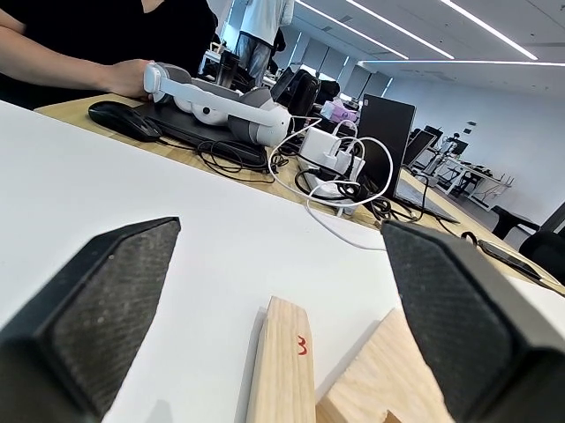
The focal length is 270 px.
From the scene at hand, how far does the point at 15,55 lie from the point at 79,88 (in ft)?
0.337

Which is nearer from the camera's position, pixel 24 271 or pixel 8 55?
pixel 24 271

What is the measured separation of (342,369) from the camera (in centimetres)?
20.6

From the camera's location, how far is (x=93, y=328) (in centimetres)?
5.6

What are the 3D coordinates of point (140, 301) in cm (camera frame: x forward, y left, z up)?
(7.3, 3.8, -2.3)

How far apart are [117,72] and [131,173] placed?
0.341 m

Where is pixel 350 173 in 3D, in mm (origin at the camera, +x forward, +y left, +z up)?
(563, -146, 97)

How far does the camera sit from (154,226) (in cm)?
8.1

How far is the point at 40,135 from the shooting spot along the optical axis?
12.83 inches

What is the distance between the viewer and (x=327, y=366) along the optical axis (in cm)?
20.4

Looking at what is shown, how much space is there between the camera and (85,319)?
5.4 centimetres

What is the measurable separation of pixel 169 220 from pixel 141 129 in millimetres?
412

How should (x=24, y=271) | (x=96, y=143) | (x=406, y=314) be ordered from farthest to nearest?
(x=96, y=143), (x=24, y=271), (x=406, y=314)

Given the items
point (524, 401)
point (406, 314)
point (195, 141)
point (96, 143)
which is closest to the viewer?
point (524, 401)

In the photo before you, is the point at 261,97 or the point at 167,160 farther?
the point at 261,97

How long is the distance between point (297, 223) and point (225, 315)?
0.211 m

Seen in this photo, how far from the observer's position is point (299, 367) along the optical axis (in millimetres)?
173

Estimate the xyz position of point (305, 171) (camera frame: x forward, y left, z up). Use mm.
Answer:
(578, -54, 103)

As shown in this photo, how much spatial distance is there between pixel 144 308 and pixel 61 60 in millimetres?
615

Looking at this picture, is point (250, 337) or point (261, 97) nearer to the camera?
point (250, 337)

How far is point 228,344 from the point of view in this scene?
0.623 feet

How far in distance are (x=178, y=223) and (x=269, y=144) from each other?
1.538 ft

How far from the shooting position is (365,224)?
521 millimetres
